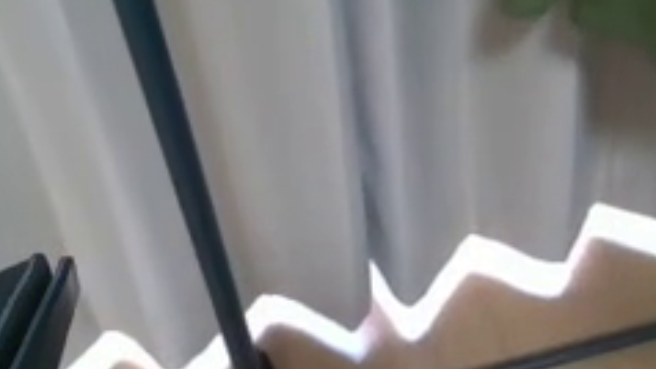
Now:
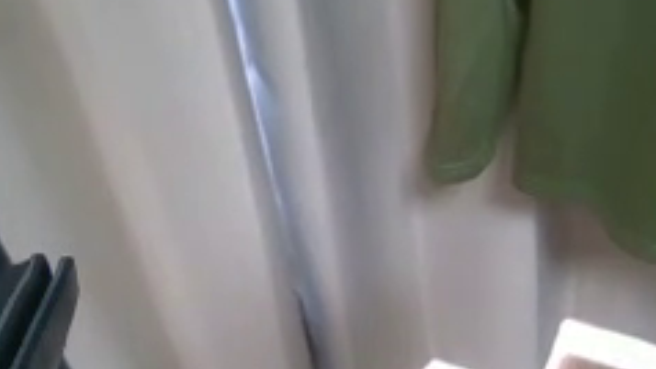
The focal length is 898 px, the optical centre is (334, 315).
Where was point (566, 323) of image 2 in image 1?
[596, 205]
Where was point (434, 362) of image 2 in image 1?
[472, 235]
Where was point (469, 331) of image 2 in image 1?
[509, 193]
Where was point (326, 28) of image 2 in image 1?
out of view
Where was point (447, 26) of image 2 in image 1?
out of view
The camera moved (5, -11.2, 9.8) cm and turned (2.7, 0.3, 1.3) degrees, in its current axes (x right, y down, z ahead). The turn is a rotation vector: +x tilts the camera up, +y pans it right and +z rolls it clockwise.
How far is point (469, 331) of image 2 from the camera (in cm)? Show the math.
Match in image 1: (509, 193)
Lens distortion: small
Without the rotation = (509, 193) rotated by (-2.7, -0.3, -1.3) degrees = (501, 232)
Shift in y = 232 - 331 = -99 px
Pixels from centre = 232 - 315 = -83 px
Depth = (focal length * move down - pixels from centre * move ahead) / shift = (898 * (-11.2) - (-83) * 9.8) / (-99) = (-10057.6 - (-813.4)) / (-99) = -9244.2 / (-99) = 93.4 cm
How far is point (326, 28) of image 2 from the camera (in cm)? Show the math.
Match in image 1: out of view, so can't triangulate
Depth by eye ~ 60.6 cm
